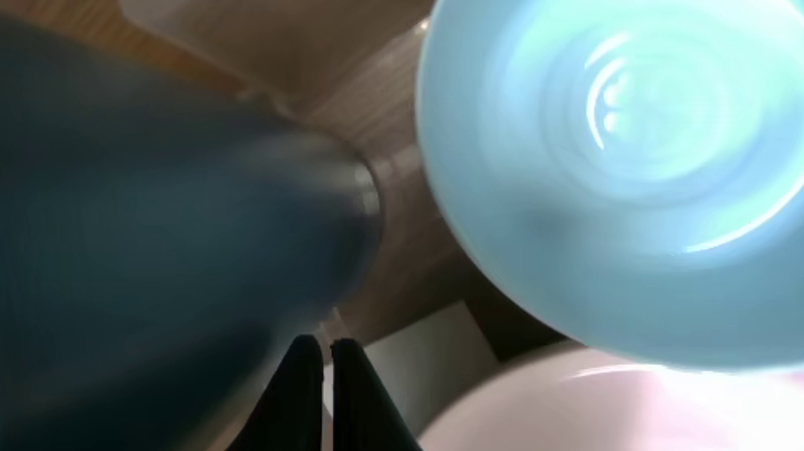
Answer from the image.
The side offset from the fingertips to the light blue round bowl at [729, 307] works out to 0.097 m to the right.
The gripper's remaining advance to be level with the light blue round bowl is 0.027 m.
